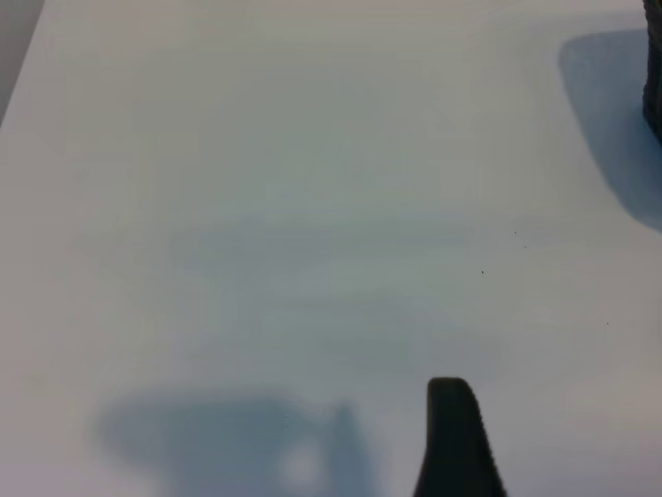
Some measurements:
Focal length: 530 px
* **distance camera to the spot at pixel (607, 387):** 321 millimetres
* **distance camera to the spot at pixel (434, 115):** 445 millimetres
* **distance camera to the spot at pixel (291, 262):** 375 millimetres
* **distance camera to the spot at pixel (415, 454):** 305 millimetres
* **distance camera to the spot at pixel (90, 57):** 499 millimetres
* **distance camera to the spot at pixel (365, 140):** 434 millimetres
